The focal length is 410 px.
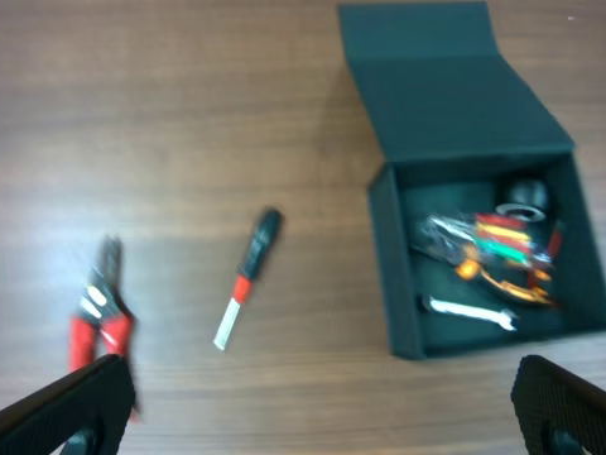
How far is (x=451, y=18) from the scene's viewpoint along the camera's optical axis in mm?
507

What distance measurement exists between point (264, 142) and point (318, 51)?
0.133m

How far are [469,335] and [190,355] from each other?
0.930 ft

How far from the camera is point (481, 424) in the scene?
40.2cm

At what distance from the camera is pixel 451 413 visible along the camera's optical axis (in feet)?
1.320

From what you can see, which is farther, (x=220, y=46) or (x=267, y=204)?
(x=220, y=46)

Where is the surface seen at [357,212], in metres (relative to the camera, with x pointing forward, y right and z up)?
(0.442, 0.060, 0.016)

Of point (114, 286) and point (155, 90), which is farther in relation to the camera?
point (155, 90)

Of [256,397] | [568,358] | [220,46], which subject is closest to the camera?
[256,397]

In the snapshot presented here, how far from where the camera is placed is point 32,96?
448mm

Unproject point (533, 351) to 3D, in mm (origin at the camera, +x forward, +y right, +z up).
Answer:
(423, 247, -133)

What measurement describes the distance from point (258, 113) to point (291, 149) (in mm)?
56

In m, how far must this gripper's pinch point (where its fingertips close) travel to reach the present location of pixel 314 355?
0.325

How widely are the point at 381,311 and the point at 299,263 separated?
0.098 meters

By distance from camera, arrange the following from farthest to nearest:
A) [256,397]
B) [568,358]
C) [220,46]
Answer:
[220,46], [568,358], [256,397]

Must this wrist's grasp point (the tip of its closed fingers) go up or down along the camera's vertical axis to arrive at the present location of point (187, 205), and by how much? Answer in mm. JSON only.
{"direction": "up", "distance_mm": 57}

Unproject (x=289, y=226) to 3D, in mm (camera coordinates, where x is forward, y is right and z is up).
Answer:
(434, -13, 1)

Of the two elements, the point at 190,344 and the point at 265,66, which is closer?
the point at 190,344

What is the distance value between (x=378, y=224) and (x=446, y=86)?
0.568ft

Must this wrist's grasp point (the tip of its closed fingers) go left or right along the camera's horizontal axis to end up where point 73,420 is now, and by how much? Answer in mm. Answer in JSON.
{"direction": "left", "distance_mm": 46}

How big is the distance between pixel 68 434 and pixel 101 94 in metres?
0.455

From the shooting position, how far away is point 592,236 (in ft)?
1.225

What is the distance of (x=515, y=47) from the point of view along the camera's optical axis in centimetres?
50.4

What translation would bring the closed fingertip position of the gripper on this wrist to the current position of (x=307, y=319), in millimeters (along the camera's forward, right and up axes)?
(319, 0, -59)

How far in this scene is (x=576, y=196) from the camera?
0.389 metres

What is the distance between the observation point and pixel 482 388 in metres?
0.409

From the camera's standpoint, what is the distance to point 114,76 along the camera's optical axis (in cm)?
46.0
